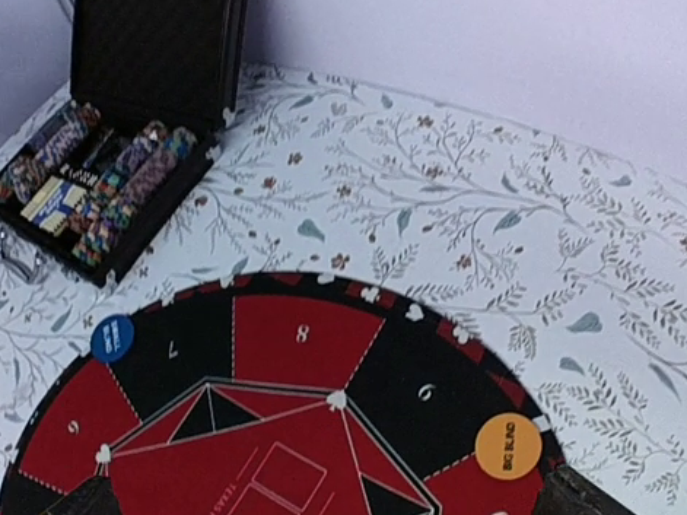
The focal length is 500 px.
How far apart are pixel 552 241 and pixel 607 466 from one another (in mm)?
200

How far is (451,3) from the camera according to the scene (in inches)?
16.83

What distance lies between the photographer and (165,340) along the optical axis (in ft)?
1.373

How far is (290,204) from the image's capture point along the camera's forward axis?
1.592ft

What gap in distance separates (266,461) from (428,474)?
0.119 m

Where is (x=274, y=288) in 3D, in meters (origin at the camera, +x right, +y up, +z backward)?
(-0.060, -0.027, -0.432)

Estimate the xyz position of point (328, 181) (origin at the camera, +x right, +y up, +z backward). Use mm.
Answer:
(-14, 76, -495)

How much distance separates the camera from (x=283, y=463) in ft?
1.131

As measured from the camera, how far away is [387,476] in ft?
1.080

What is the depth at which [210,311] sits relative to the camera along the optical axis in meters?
0.429

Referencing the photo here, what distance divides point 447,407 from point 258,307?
0.588ft

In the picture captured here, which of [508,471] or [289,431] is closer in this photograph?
[508,471]

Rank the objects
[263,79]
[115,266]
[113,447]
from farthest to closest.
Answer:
1. [263,79]
2. [115,266]
3. [113,447]

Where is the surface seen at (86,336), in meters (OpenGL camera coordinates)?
(-0.247, -0.077, -0.433)

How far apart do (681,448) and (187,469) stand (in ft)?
1.251

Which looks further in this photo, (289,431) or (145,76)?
(145,76)

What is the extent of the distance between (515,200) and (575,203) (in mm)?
59

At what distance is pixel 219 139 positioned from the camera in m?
0.559

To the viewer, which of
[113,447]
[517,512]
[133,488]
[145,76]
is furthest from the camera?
[145,76]

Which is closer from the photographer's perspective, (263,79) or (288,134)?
(288,134)

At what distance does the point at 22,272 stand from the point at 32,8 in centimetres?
50.2

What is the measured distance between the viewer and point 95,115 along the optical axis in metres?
0.581

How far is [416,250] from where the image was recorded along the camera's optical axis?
17.09 inches
